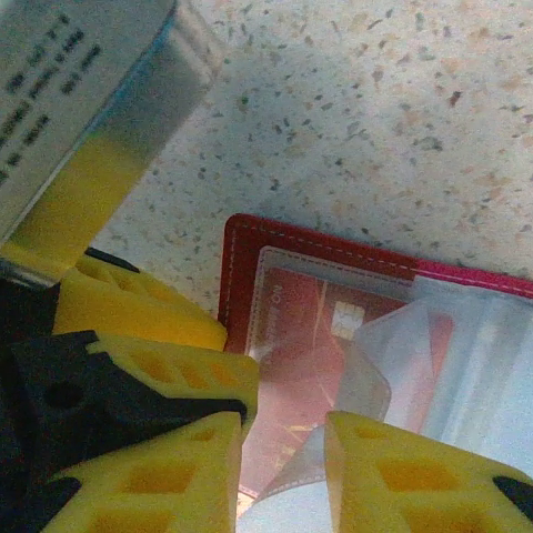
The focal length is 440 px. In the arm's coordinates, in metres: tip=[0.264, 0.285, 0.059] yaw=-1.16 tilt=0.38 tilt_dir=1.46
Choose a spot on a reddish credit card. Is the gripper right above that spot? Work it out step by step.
Reddish credit card: at (323, 334)
Where the gripper would land: (325, 348)
Error right in the image ≈ -0.001 m
Error up in the image ≈ 0.004 m
Image right, in the arm's axes = (cos(yaw), sin(yaw)) = (cos(-1.16), sin(-1.16)) = (0.399, -0.917)
Image up, in the arm's axes = (-sin(yaw), cos(yaw)) = (0.917, 0.399)
Move = error right × image right + error up × image up = -0.001 × (0.399, -0.917) + 0.004 × (0.917, 0.399) = (0.003, 0.003) m
New position = tip + move = (0.264, 0.285) + (0.003, 0.003) = (0.267, 0.288) m
Distance to move = √(0.003² + 0.003²) = 0.004 m
Lined up (within 0.02 m)? 0.004 < 0.02, so yes
